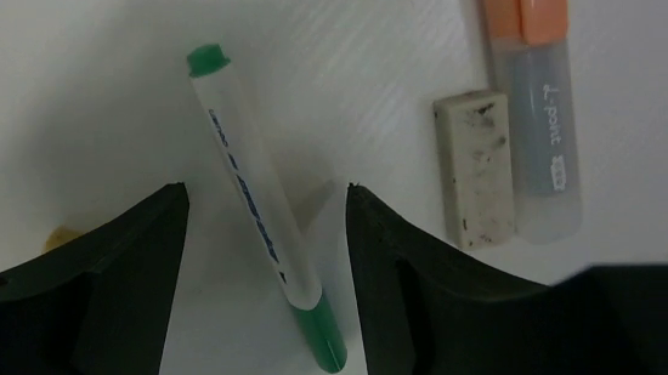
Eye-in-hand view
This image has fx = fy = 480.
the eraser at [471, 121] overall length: 2 inches.
